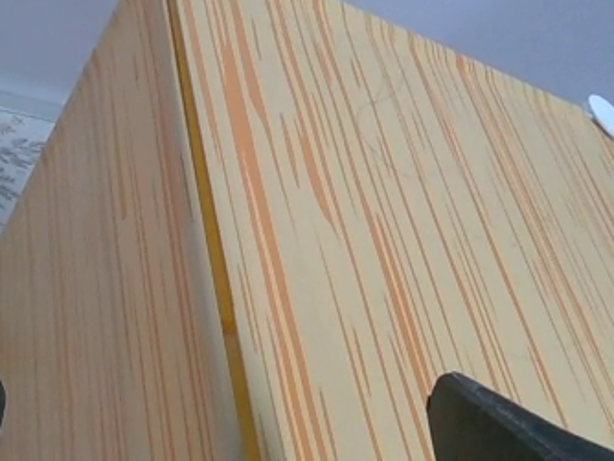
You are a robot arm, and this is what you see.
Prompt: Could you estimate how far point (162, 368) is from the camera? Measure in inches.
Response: 8.5 in.

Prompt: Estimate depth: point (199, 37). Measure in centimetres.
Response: 26.1 cm.

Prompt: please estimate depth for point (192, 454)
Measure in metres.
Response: 0.191 m.

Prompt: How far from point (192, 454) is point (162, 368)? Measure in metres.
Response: 0.034 m.

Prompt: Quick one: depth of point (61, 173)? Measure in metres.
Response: 0.342 m.

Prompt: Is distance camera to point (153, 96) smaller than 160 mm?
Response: No.

